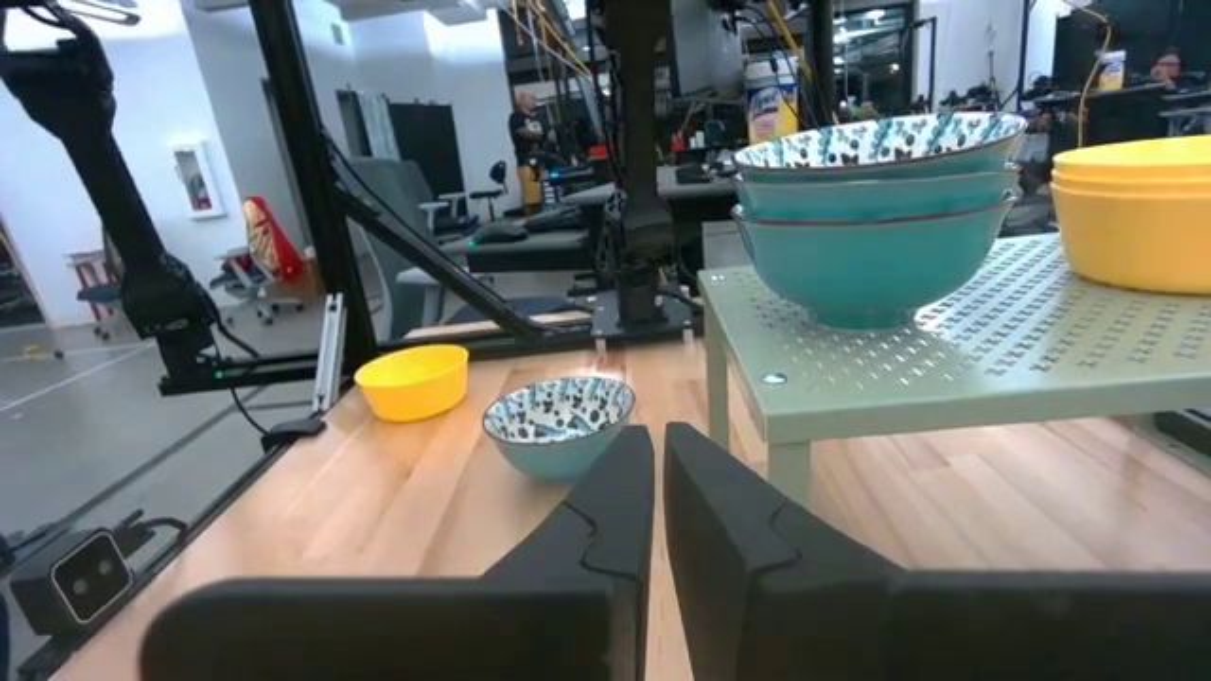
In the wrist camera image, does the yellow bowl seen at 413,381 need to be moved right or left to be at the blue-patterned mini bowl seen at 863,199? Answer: Right
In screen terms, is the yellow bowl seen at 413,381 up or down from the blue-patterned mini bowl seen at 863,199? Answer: Down
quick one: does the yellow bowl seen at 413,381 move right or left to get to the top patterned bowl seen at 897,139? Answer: Right
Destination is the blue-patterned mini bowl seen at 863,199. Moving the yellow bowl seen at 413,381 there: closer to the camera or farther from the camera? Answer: Closer
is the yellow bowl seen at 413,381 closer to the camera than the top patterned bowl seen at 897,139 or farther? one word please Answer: Farther
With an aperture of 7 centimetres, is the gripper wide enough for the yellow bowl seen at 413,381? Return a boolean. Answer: False
